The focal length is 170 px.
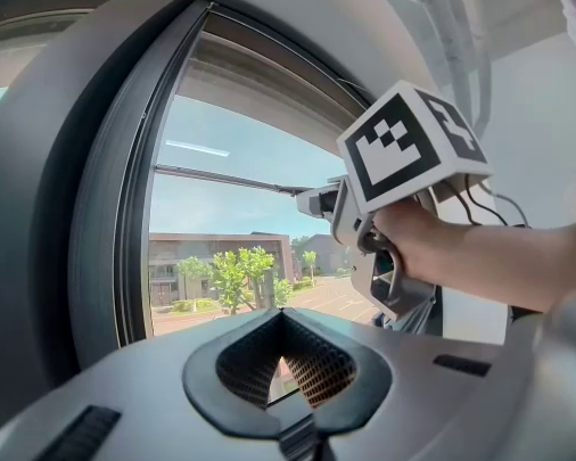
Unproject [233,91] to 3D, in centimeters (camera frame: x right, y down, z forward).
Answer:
(-15.1, -39.8, 39.9)

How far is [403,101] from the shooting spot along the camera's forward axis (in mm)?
75

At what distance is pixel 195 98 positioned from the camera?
13.46 inches

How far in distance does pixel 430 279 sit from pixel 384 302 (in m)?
0.044

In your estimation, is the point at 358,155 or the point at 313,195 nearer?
the point at 358,155

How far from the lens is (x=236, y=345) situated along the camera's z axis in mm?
65

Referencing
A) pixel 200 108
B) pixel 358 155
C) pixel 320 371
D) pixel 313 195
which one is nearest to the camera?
pixel 320 371

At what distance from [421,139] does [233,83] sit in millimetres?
540

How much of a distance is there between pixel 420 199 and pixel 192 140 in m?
0.448

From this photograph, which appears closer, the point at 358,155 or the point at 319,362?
the point at 319,362

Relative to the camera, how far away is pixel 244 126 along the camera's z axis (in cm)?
43.1

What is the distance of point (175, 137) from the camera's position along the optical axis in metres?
0.324

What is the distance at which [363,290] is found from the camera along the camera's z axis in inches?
5.91

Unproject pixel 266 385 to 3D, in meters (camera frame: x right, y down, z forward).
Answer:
(-0.012, 0.096, 0.084)

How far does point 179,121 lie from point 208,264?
352 mm

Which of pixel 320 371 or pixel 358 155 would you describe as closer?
pixel 320 371

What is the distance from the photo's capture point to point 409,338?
0.204 ft

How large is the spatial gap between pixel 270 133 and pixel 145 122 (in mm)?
346

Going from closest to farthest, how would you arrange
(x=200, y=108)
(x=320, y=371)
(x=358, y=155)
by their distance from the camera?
(x=320, y=371) < (x=358, y=155) < (x=200, y=108)

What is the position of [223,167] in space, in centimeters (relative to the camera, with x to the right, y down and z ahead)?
(-16.0, -15.8, 39.9)

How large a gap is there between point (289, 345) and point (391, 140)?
13.8 centimetres

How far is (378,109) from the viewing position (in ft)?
0.294

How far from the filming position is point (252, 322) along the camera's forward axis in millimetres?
84
